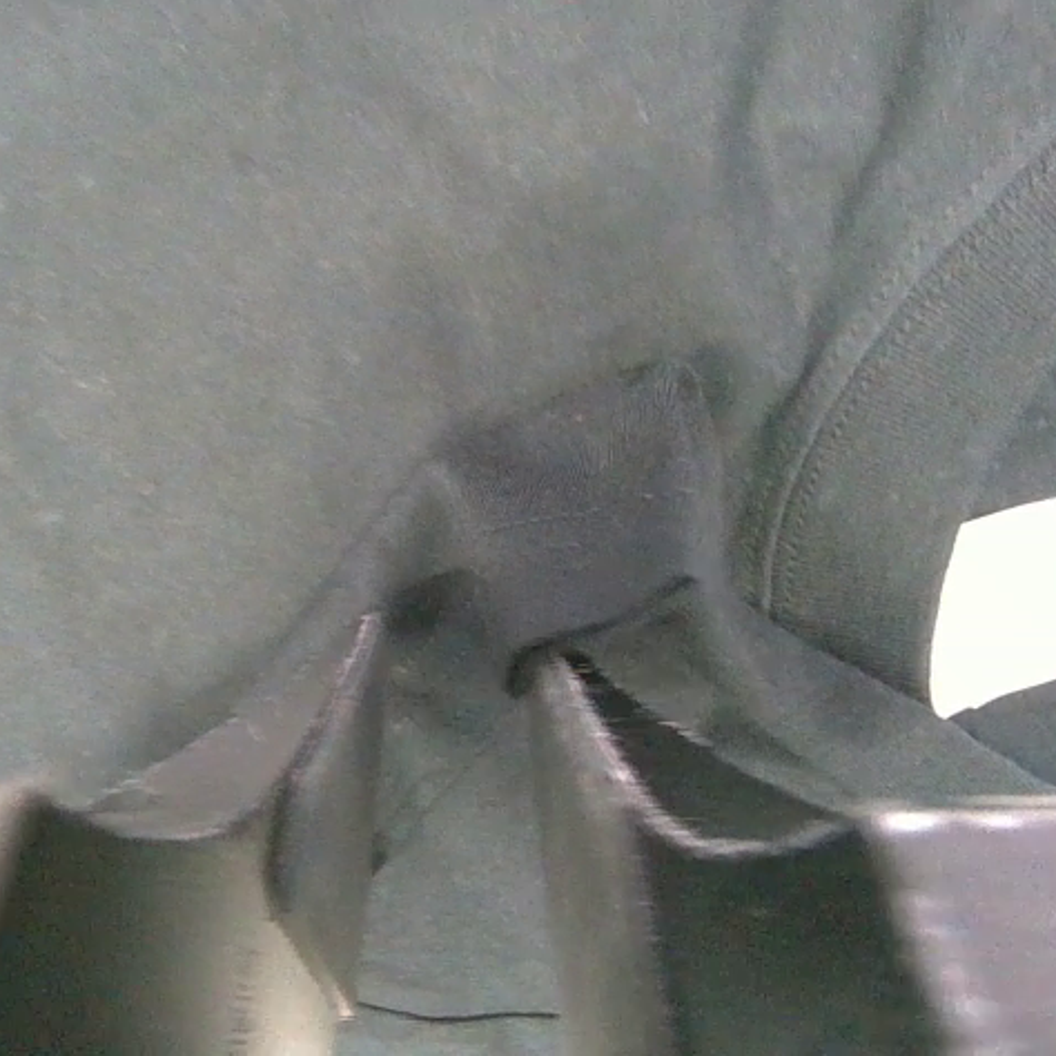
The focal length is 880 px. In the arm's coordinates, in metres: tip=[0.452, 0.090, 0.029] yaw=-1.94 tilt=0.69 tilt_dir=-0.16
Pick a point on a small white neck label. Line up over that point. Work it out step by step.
Small white neck label: at (1014, 627)
Going straight down, the gripper lands at: (468, 612)
Gap right in the image ≈ 0.095 m
Gap up in the image ≈ 0.002 m
Image right, in the arm's axes = (cos(yaw), sin(yaw)) = (cos(-1.94), sin(-1.94)) = (-0.361, -0.933)
Image up, in the arm's axes = (-sin(yaw), cos(yaw)) = (0.933, -0.361)
Move = gap right × image right + gap up × image up = 0.095 × (-0.361, -0.933) + 0.002 × (0.933, -0.361) = (-0.032, -0.089) m
New position = tip + move = (0.452, 0.090) + (-0.032, -0.089) = (0.420, 0.001) m
Distance to move = √((-0.032)² + (-0.089)²) = 0.095 m
Lined up already (within 0.02 m)? 0.095 ≥ 0.02, so no
